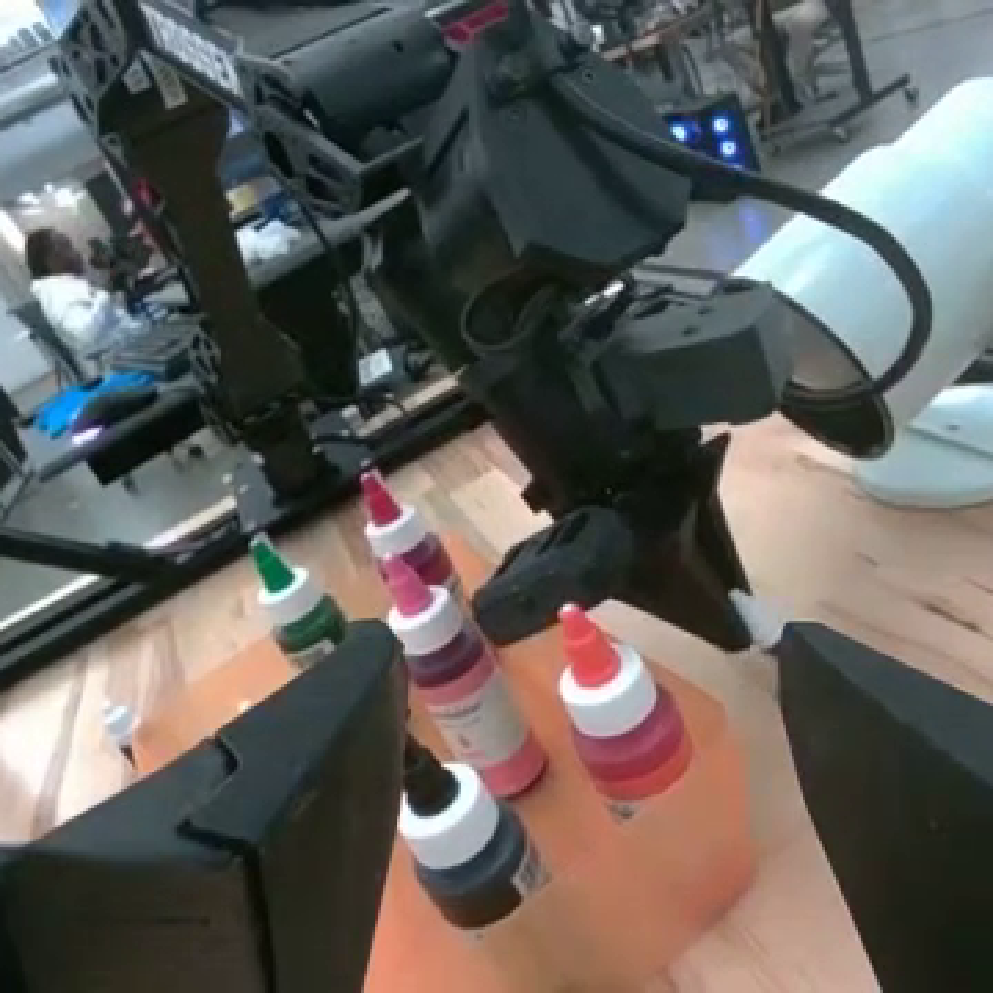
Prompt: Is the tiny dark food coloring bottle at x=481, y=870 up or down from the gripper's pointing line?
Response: down

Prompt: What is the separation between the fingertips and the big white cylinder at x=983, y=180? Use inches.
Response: 13.9 inches

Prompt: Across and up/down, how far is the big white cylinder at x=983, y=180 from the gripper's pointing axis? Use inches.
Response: 7.2 inches to the right / 2.1 inches up

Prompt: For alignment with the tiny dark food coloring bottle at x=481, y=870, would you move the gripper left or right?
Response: left

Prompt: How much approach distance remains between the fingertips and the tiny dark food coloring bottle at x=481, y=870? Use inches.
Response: 4.0 inches

